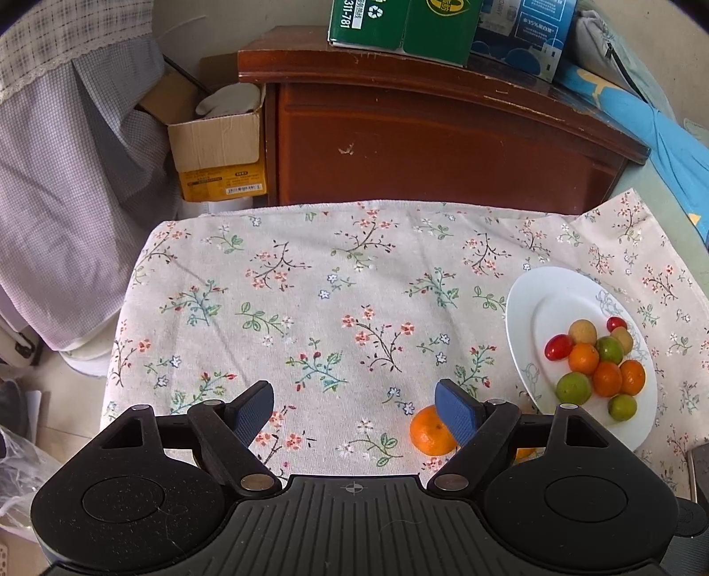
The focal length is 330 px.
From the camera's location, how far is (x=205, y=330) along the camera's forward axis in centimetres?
23.3

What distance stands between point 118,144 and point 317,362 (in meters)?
0.357

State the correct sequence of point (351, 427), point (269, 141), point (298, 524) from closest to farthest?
point (298, 524) → point (351, 427) → point (269, 141)

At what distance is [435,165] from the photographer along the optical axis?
310mm

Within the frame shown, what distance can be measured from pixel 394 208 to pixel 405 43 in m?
0.171

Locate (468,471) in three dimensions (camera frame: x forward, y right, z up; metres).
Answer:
(0.062, 0.024, -0.036)

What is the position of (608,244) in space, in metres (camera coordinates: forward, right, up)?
(0.358, 0.354, 0.086)

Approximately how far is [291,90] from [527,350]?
0.290 metres

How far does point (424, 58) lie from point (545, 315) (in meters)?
0.253

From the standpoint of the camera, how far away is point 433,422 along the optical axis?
0.616 ft

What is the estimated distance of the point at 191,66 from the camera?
47.0 cm

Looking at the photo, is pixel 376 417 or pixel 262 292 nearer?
pixel 376 417

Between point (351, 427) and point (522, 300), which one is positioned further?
point (522, 300)

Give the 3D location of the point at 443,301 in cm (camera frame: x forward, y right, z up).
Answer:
(27.9, 7.6, 0.4)

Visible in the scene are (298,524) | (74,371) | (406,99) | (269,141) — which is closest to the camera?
(298,524)

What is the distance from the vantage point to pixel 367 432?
20.4 centimetres

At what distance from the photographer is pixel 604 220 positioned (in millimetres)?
345

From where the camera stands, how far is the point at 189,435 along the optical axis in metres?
0.083

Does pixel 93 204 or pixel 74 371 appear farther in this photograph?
pixel 74 371

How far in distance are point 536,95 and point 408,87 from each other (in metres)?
0.127

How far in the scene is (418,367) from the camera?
0.770 ft

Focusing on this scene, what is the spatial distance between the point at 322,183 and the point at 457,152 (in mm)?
140

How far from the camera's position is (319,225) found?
313 mm
